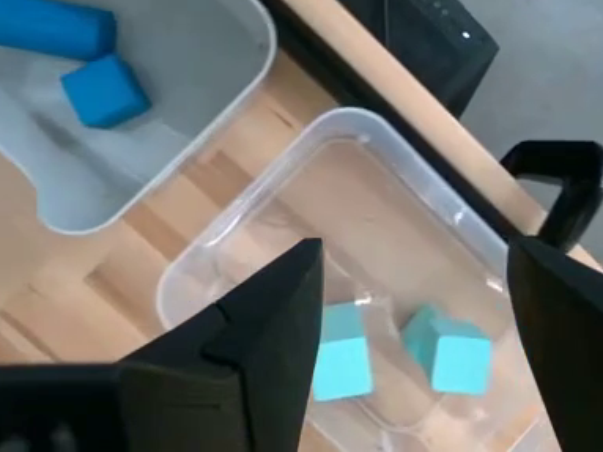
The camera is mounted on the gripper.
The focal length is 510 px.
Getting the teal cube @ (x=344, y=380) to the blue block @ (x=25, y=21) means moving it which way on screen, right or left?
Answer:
left
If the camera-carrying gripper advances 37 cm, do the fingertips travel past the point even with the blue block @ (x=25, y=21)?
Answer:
yes
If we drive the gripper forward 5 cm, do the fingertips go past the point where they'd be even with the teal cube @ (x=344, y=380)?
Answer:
no
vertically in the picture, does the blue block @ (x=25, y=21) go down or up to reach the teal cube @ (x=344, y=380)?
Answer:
down
